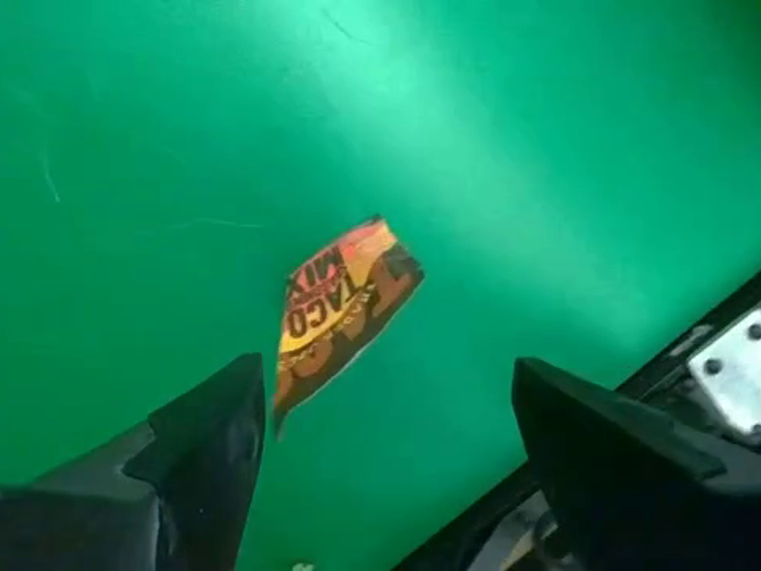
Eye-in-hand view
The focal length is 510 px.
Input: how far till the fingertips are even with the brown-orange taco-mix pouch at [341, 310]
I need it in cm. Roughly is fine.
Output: 8
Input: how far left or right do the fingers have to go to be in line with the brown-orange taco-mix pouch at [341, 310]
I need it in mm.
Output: 12 left
